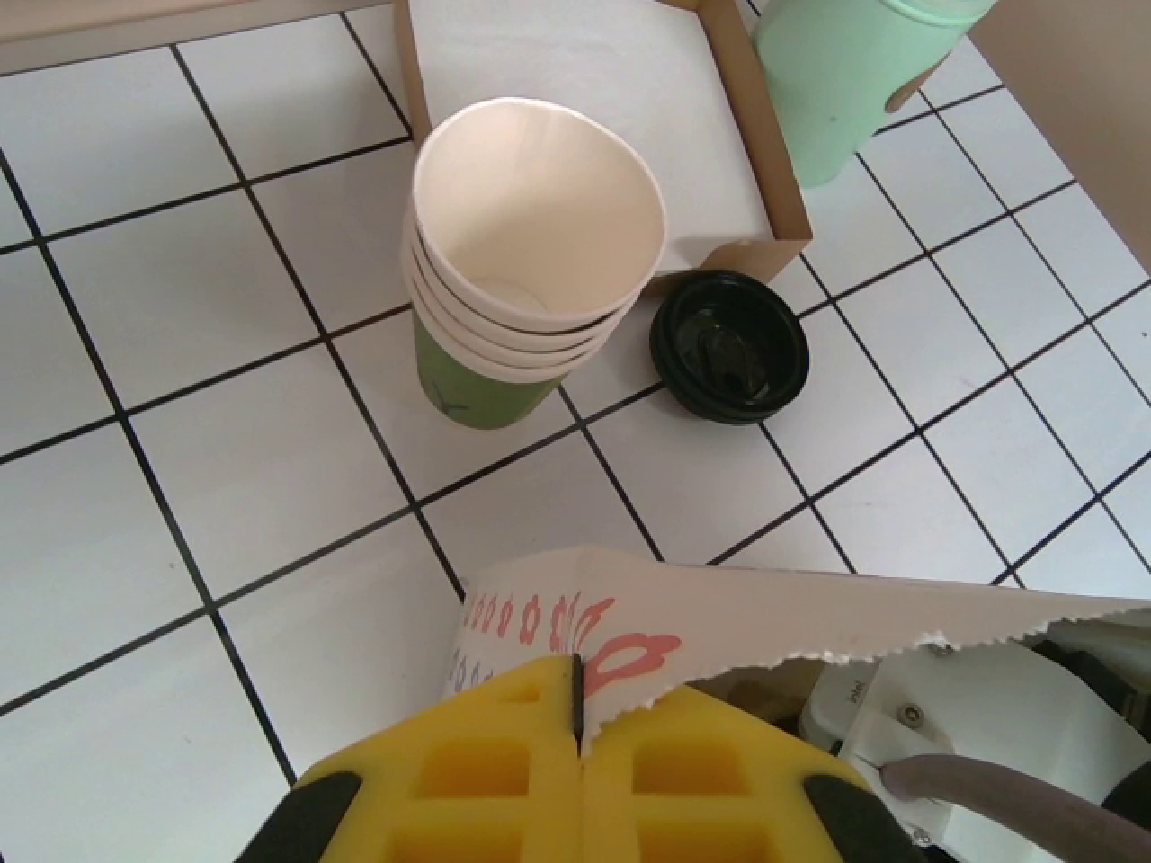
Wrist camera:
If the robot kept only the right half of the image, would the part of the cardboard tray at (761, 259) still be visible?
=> yes
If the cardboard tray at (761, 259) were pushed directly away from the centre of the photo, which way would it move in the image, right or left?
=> right
